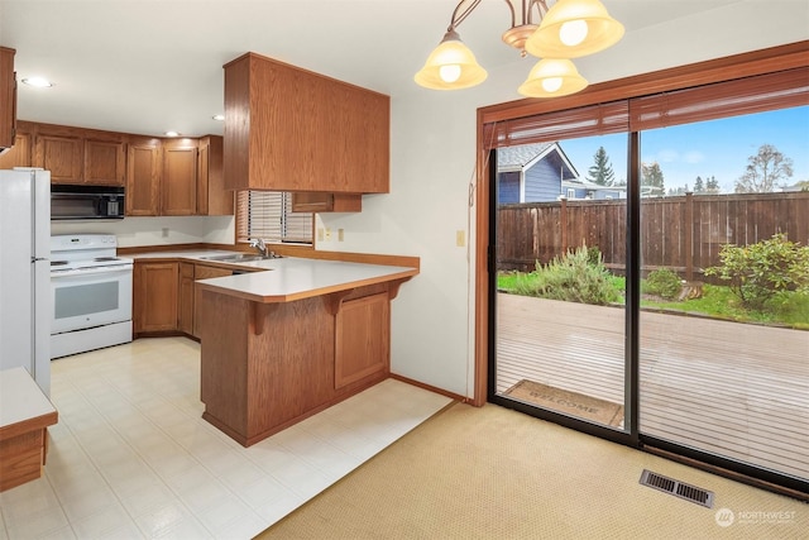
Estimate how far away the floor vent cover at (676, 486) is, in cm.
206.2
